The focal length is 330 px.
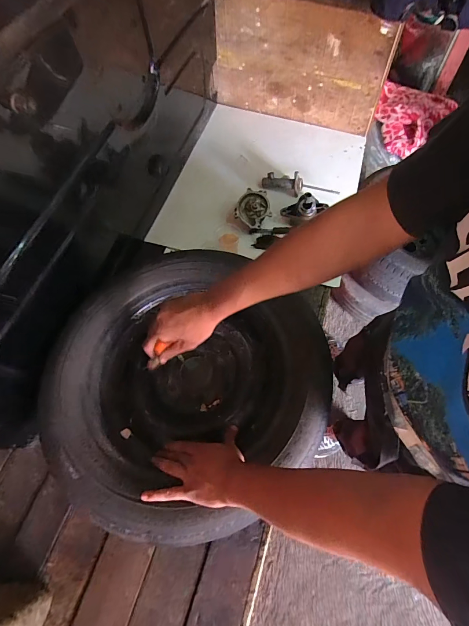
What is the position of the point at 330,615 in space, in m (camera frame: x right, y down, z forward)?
(0.343, 1.006, 1.152)

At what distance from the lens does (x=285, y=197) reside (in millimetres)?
959

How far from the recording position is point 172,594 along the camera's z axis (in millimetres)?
675

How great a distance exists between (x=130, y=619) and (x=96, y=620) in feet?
0.19

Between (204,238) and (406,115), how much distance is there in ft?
4.52

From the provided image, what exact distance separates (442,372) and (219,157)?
0.98 metres

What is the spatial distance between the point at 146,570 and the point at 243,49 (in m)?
1.33

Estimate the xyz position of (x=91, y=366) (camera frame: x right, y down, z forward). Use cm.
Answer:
(-25.4, 9.1, 67.1)

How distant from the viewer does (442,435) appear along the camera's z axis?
27.0 cm

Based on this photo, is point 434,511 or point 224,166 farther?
point 224,166

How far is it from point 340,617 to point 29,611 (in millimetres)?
1021

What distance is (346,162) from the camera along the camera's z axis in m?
1.00

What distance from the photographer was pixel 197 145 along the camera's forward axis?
3.434ft

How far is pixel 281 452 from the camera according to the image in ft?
1.84

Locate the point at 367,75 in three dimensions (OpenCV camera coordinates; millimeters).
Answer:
(407, -719, 874)

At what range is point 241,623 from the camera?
2.119 ft

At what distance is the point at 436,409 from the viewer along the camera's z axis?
282 millimetres

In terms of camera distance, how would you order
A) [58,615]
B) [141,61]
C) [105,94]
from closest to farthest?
[58,615] → [141,61] → [105,94]

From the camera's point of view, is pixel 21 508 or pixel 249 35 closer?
pixel 21 508

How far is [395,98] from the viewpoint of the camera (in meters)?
1.53

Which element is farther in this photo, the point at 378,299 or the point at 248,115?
the point at 378,299

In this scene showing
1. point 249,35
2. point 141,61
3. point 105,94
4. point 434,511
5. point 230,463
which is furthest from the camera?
point 105,94

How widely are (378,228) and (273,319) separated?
0.38 metres
